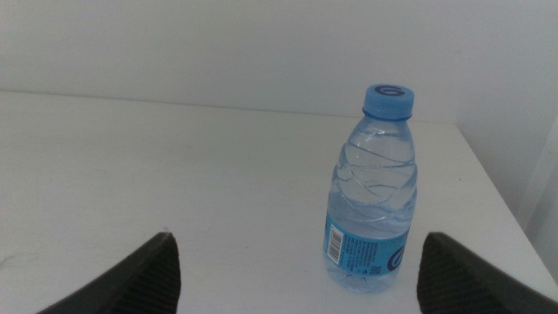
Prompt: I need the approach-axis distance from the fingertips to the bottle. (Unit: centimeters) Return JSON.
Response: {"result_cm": 14.1}

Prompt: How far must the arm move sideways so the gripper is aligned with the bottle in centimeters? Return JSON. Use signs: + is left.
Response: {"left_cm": -5.6}

